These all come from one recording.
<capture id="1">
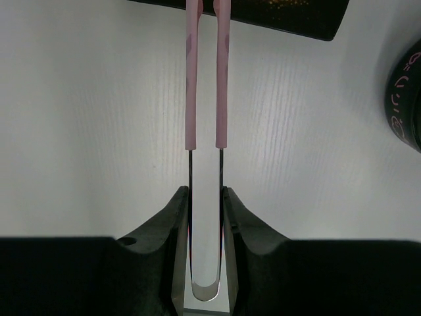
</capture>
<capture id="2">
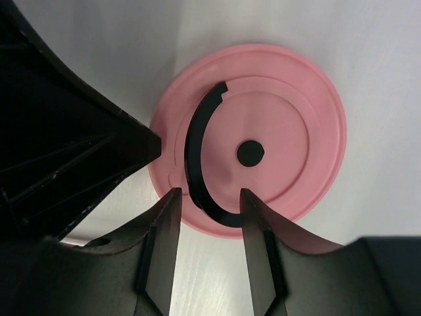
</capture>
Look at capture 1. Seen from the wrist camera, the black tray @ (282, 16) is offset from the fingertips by 5.6 centimeters to the right.
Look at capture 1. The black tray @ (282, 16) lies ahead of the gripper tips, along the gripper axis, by 12.9 centimeters.
